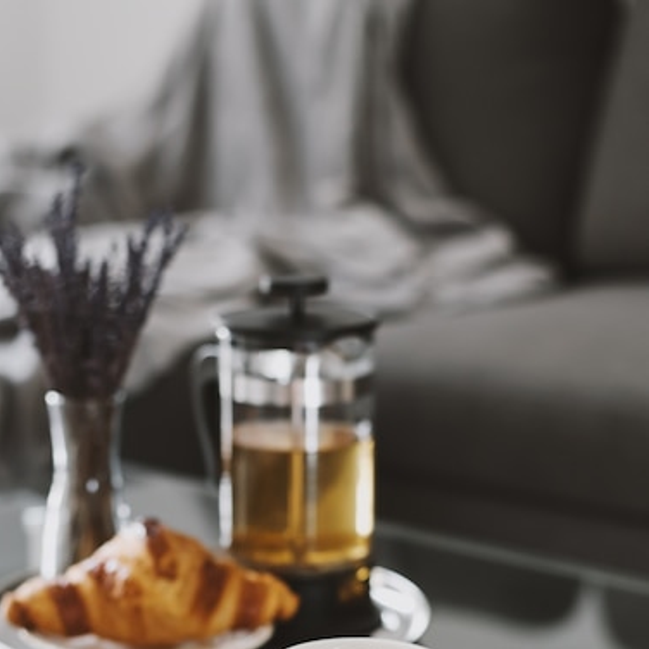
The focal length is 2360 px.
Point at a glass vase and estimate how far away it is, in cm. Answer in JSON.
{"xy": [81, 478], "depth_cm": 142.5}
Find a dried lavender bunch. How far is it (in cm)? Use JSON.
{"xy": [81, 292], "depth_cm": 137.5}
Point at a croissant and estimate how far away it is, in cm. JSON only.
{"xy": [151, 594], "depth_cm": 130.6}
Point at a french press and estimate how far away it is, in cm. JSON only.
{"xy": [299, 441], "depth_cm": 141.2}
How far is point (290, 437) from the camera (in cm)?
141.4
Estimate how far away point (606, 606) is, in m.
1.518
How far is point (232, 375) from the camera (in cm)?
143.7
